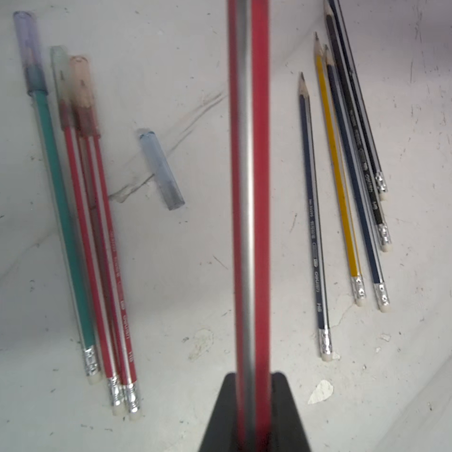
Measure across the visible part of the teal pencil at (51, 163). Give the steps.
Real size ≈ 20.9 cm
Edges: (22, 11), (94, 380)
Apparent size = √((94 - 22)² + (380 - 11)²) = 376 px
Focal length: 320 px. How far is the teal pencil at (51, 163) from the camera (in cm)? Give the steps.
Depth = focal length · real size / apparent size = 320 · 20.9 / 376 = 17.8 cm
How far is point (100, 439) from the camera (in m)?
0.178
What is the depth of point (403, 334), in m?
0.229
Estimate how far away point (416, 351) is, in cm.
22.9
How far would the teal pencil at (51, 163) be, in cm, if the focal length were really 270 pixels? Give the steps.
Depth = focal length · real size / apparent size = 270 · 20.9 / 376 = 15.0 cm
